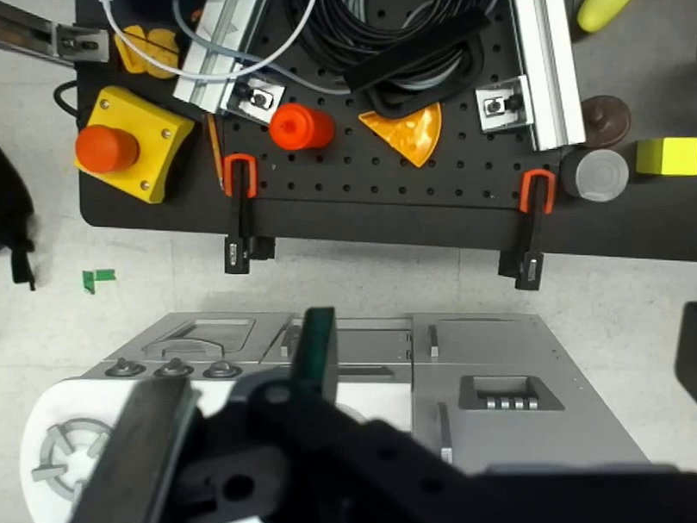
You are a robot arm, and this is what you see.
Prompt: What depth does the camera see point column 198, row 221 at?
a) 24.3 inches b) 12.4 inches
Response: a

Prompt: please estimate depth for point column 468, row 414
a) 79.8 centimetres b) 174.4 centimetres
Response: a

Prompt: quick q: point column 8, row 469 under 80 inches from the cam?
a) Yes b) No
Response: a

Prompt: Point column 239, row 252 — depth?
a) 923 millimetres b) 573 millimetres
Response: b

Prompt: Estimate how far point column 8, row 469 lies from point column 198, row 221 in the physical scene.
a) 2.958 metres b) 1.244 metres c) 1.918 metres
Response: b

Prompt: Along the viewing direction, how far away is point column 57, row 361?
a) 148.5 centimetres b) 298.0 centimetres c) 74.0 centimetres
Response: a

